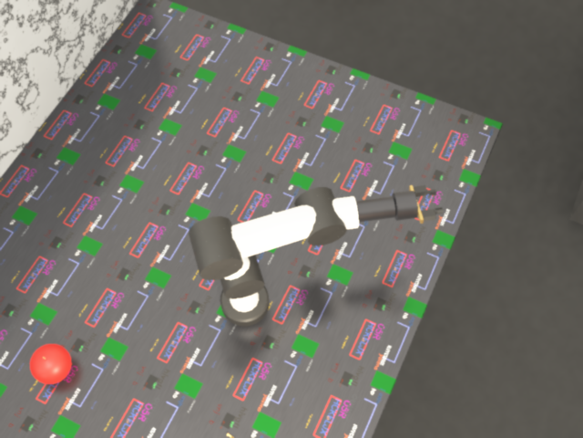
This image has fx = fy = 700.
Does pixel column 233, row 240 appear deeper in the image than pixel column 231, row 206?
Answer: No.
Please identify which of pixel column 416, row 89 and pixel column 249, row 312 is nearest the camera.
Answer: Pixel column 249, row 312.
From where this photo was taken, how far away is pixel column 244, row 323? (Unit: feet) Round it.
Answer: 5 ft.
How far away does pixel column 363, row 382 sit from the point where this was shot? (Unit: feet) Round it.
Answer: 5 ft.
